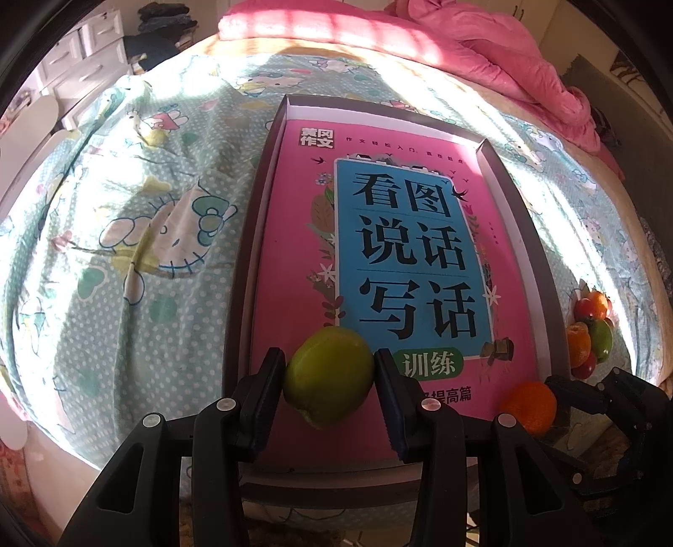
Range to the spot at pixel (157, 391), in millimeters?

119mm

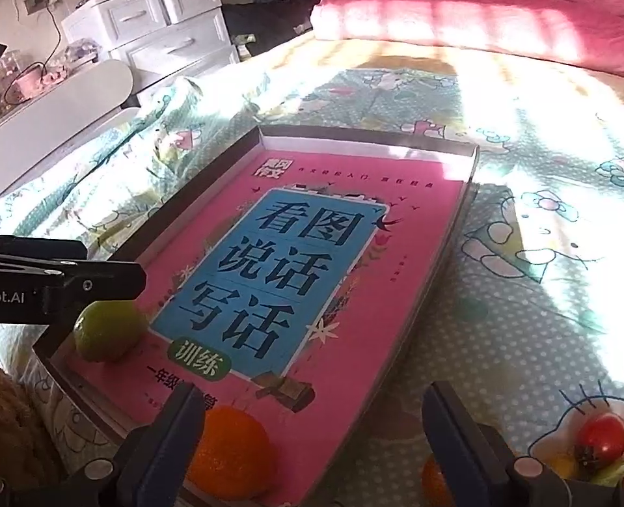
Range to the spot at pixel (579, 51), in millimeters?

517mm

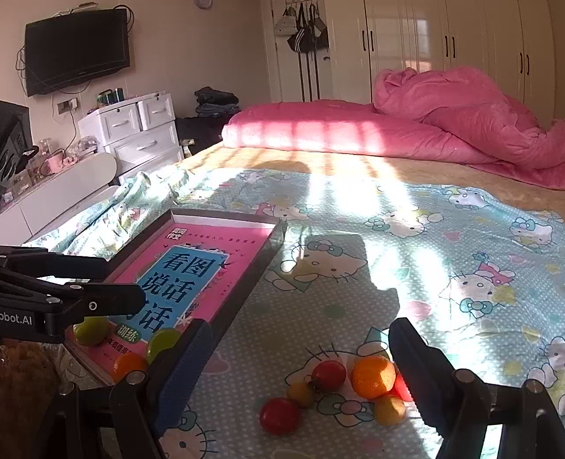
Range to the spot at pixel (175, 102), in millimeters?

1950mm

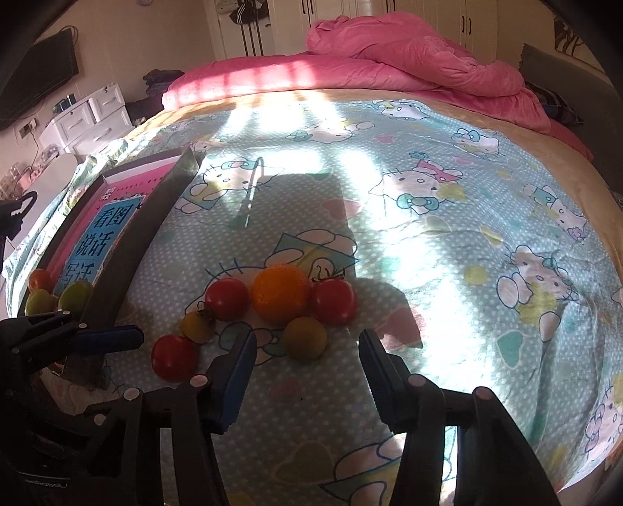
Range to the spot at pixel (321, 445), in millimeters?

99mm

